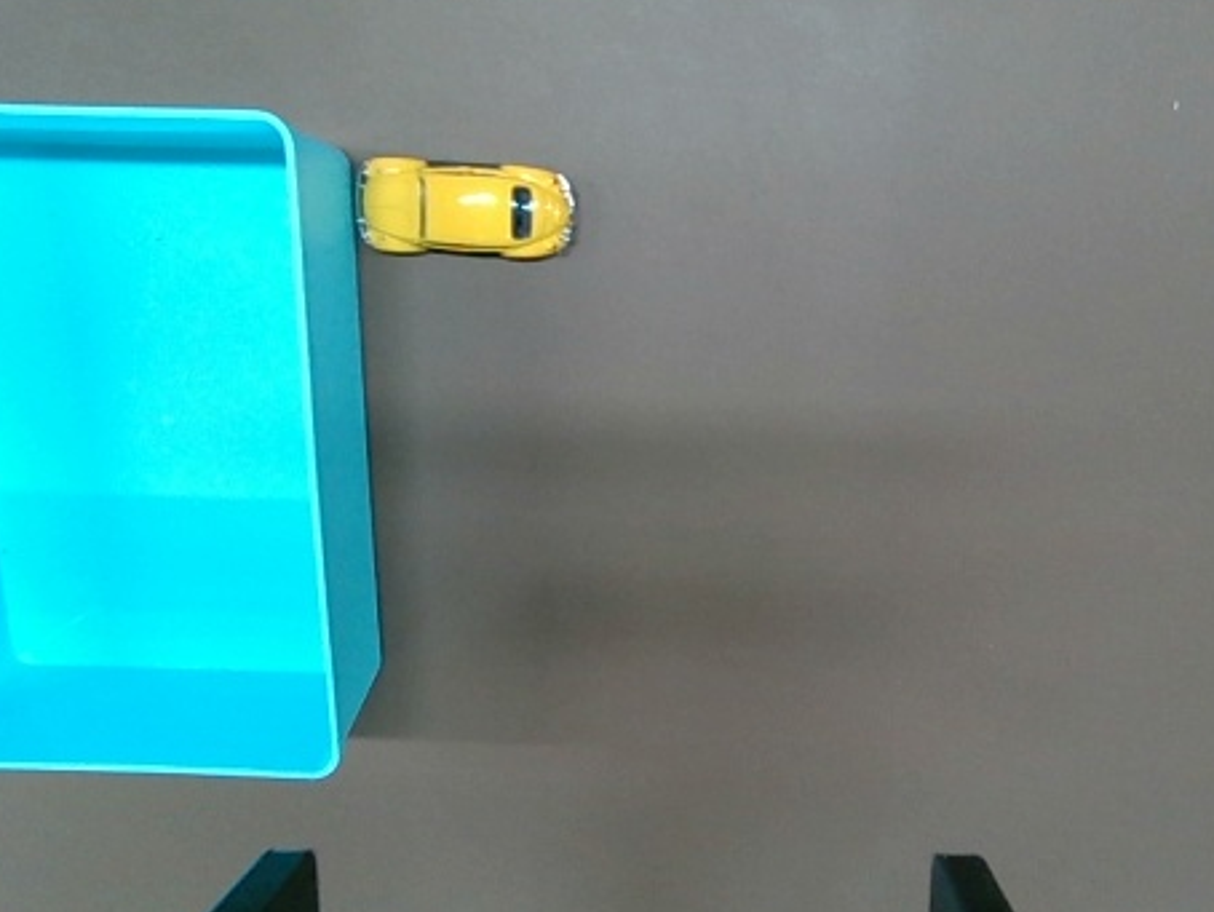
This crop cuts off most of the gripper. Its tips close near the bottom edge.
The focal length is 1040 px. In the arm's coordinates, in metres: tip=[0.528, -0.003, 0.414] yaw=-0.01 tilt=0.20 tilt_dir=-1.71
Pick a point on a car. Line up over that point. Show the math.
Car: at (466, 207)
Where the gripper would land: (695, 377)
Offset right in the picture: about -0.113 m
Offset up in the picture: about 0.094 m
Picture right, in the arm's axes = (cos(yaw), sin(yaw)) = (cos(-0.01), sin(-0.01)) = (1.000, -0.010)
Picture up, in the arm's axes = (-sin(yaw), cos(yaw)) = (0.010, 1.000)
Move = offset right * picture right + offset up * picture up = -0.113 * (1.000, -0.010) + 0.094 * (0.010, 1.000) = (-0.112, 0.095) m
Goal = tip + move = (0.528, -0.003) + (-0.112, 0.095) = (0.416, 0.092) m
Length of the move = sqrt((-0.112)^2 + 0.095^2) = 0.147 m
Lined up before moving (within 0.02 m)? 0.147 >= 0.02, so no
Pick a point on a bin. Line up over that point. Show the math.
Bin: at (343, 445)
Where the gripper would land: (695, 377)
Offset right in the picture: about -0.181 m
Offset up in the picture: about -0.023 m
Picture right, in the arm's axes = (cos(yaw), sin(yaw)) = (cos(-0.01), sin(-0.01)) = (1.000, -0.010)
Picture up, in the arm's axes = (-sin(yaw), cos(yaw)) = (0.010, 1.000)
Move = offset right * picture right + offset up * picture up = -0.181 * (1.000, -0.010) + (-0.023) * (0.010, 1.000) = (-0.181, -0.021) m
Goal = tip + move = (0.528, -0.003) + (-0.181, -0.021) = (0.347, -0.024) m
Length of the move = sqrt((-0.181)^2 + (-0.021)^2) = 0.182 m
Lined up before moving (within 0.02 m)? 0.182 >= 0.02, so no
